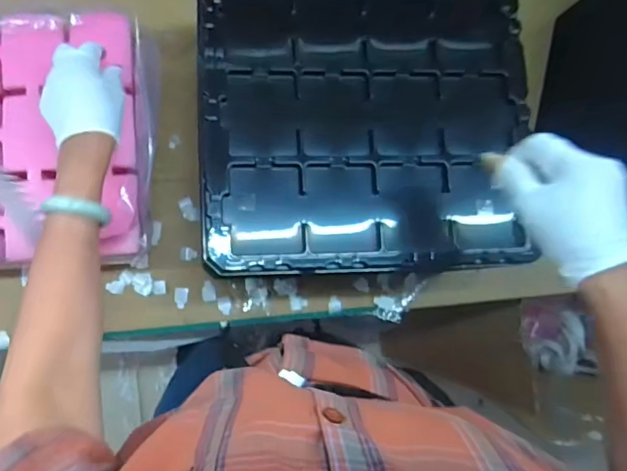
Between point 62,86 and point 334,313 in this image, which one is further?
point 334,313

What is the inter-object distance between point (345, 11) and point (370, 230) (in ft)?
0.82

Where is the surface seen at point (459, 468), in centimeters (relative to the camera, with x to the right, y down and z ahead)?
(7.4, 12.3, 26.2)

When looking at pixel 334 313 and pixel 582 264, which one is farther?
pixel 334 313

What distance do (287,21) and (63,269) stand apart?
0.36m

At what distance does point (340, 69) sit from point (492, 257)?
10.32 inches

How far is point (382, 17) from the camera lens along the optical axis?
54.9 cm

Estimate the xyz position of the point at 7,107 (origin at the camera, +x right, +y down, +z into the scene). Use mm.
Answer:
(-366, -154, 502)

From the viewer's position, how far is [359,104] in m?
0.53

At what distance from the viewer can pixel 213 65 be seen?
49.0 cm

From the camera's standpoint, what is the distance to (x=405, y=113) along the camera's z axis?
21.00 inches

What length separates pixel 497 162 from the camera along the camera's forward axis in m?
0.43

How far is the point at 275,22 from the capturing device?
517 millimetres

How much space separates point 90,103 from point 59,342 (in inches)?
9.36

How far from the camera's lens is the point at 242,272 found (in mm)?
465

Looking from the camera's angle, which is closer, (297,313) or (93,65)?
(93,65)

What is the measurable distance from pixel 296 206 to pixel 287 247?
1.80 inches

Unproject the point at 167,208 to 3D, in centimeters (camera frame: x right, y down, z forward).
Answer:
(-21.4, -4.0, 64.6)

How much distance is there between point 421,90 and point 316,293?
0.975 ft

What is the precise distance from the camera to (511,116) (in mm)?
559

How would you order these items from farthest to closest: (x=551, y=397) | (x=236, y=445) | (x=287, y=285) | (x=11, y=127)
1. (x=551, y=397)
2. (x=287, y=285)
3. (x=11, y=127)
4. (x=236, y=445)

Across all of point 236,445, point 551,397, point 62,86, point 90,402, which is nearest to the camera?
point 236,445

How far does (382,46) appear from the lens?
1.786ft
